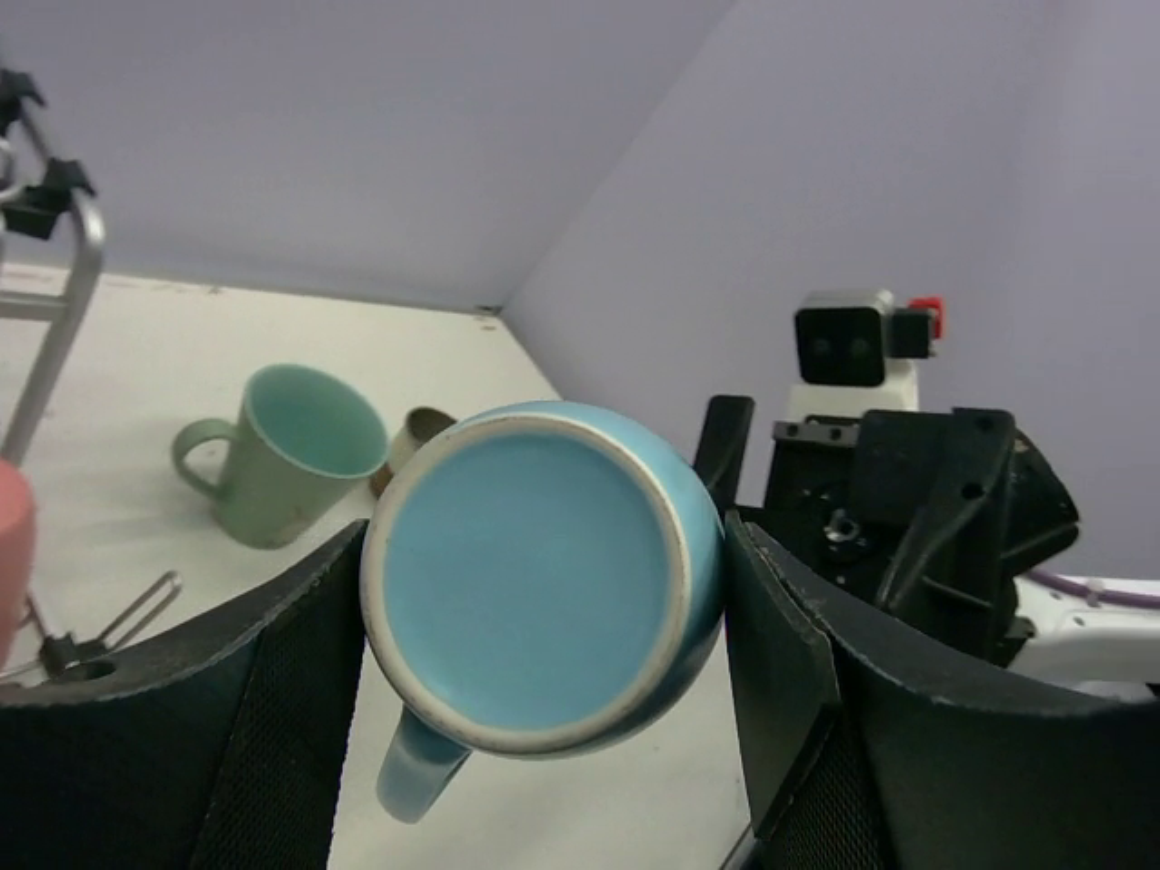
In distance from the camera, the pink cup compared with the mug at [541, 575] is farther.
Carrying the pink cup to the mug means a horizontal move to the right in the frame.
